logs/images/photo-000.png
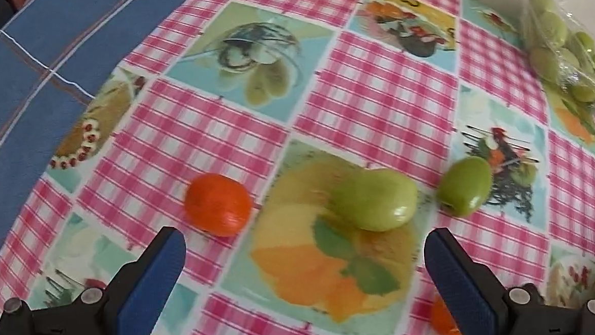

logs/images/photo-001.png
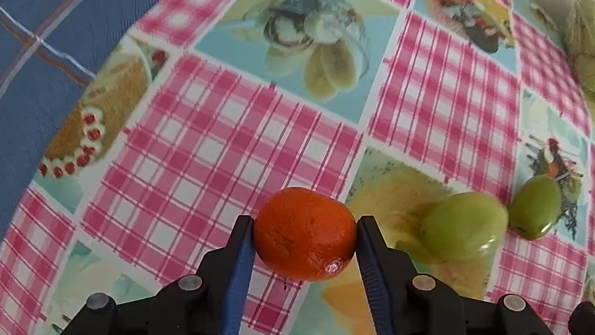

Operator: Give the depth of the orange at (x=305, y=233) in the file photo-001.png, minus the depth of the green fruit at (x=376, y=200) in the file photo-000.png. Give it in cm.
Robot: -7.4 cm
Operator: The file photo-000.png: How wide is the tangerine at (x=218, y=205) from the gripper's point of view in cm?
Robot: 4.0 cm
